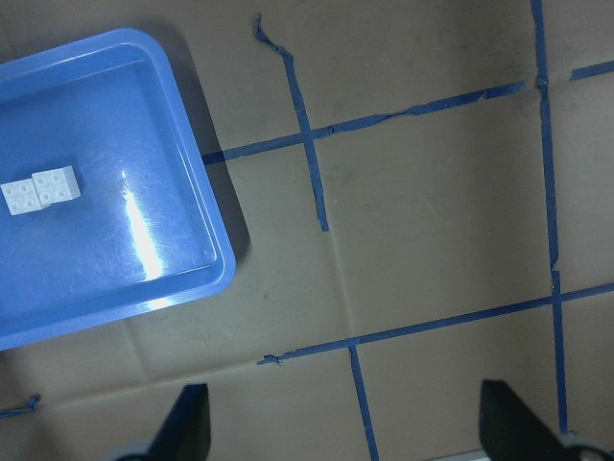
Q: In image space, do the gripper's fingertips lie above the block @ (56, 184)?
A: no
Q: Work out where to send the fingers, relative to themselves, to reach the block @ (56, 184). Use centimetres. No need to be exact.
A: 26 cm to the left, 7 cm up, 29 cm forward
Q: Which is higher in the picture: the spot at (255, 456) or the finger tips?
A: the finger tips
